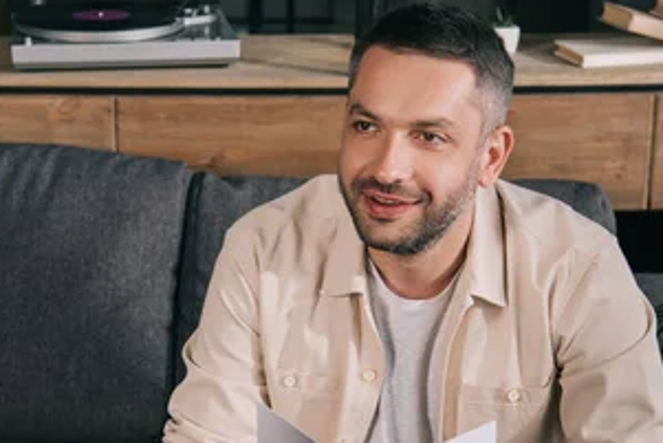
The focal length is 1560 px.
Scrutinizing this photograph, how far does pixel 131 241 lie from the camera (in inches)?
86.3

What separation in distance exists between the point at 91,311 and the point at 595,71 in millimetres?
1022

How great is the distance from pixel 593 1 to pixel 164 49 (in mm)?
971

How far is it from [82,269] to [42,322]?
0.09 m

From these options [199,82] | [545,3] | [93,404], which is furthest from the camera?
[545,3]

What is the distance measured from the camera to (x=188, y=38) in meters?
2.72

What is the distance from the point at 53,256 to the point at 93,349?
15 centimetres

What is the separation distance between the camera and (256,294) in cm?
185

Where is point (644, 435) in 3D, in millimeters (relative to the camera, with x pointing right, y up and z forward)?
(341, -234, 1723)

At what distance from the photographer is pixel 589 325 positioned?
5.88 ft

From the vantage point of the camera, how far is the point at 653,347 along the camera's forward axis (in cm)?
178

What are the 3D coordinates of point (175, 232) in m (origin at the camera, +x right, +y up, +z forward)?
(-0.22, -0.02, 2.22)

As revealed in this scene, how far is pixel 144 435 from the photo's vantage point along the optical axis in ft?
7.12

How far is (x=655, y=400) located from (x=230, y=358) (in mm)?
485

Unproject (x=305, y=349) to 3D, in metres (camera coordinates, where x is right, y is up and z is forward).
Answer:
(-0.03, -0.15, 1.85)

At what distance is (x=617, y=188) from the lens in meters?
2.69

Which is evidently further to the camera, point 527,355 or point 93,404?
point 93,404

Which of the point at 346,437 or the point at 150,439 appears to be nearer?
the point at 346,437

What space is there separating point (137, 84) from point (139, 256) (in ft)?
1.72

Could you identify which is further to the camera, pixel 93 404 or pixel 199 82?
pixel 199 82

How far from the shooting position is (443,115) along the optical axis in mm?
1741

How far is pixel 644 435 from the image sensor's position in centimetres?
172

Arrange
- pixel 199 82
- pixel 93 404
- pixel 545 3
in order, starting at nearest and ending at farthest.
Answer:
pixel 93 404
pixel 199 82
pixel 545 3
